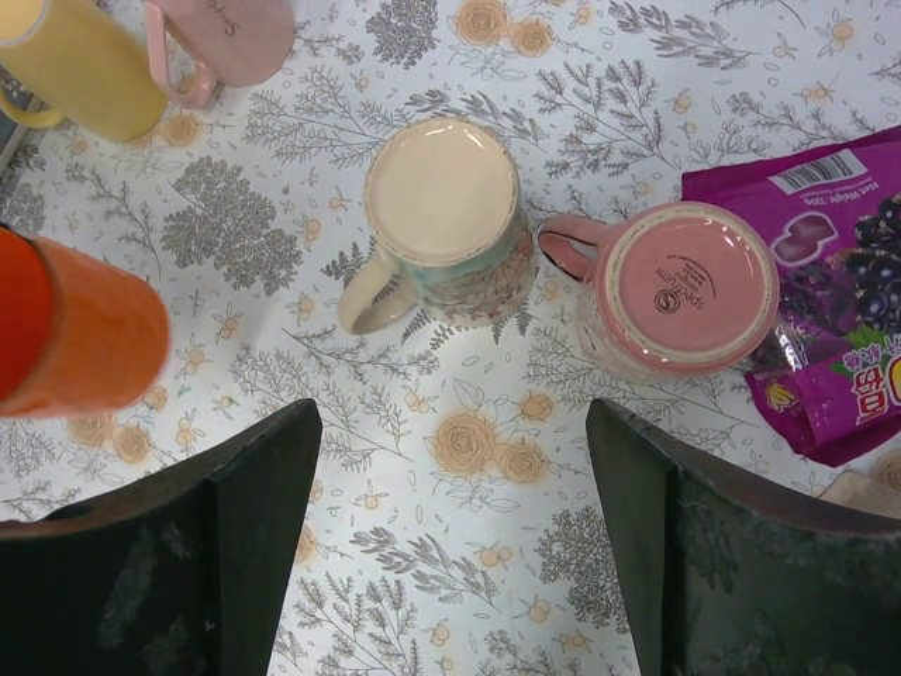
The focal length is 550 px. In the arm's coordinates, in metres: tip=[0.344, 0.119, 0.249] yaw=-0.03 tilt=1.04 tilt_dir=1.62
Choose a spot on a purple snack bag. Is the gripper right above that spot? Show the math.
Purple snack bag: at (831, 303)
Going straight down, the gripper lands at: (501, 428)
Gap right in the image ≈ 0.180 m
Gap up in the image ≈ 0.062 m
Image right, in the arm's axes = (cos(yaw), sin(yaw)) = (cos(-0.03), sin(-0.03)) = (1.000, -0.030)
Image up, in the arm's axes = (-sin(yaw), cos(yaw)) = (0.030, 1.000)
Move = gap right × image right + gap up × image up = 0.180 × (1.000, -0.030) + 0.062 × (0.030, 1.000) = (0.182, 0.057) m
New position = tip + move = (0.344, 0.119) + (0.182, 0.057) = (0.526, 0.176) m
Distance to move = √(0.182² + 0.057²) = 0.191 m
Lined up (within 0.02 m)? 0.191 ≥ 0.02, so no
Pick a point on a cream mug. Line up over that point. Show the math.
Cream mug: at (441, 211)
Going straight down, the gripper lands at: (501, 428)
Gap right in the image ≈ -0.018 m
Gap up in the image ≈ 0.098 m
Image right, in the arm's axes = (cos(yaw), sin(yaw)) = (cos(-0.03), sin(-0.03)) = (1.000, -0.030)
Image up, in the arm's axes = (-sin(yaw), cos(yaw)) = (0.030, 1.000)
Move = gap right × image right + gap up × image up = -0.018 × (1.000, -0.030) + 0.098 × (0.030, 1.000) = (-0.015, 0.099) m
New position = tip + move = (0.344, 0.119) + (-0.015, 0.099) = (0.329, 0.218) m
Distance to move = √((-0.015)² + 0.099²) = 0.100 m
Lined up before moving (within 0.02 m)? 0.100 ≥ 0.02, so no
